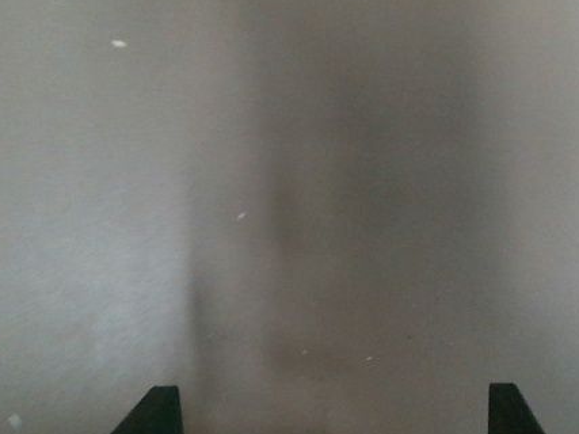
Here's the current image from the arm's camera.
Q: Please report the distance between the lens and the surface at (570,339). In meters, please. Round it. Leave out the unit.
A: 0.30
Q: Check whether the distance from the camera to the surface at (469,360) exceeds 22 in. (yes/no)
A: No.
